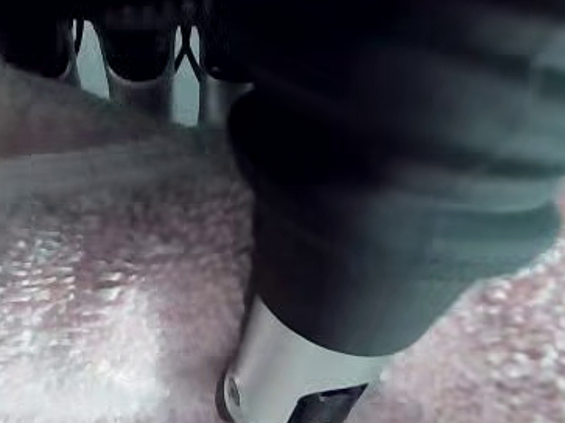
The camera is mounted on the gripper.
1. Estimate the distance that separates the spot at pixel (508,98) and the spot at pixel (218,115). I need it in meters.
0.084 meters
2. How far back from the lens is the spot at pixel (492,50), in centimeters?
5.2 centimeters
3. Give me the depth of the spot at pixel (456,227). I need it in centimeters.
8.5 centimeters
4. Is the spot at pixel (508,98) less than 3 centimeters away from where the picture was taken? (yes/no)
no
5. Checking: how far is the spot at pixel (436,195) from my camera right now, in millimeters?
70 millimeters
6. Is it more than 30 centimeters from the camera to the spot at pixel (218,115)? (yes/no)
no
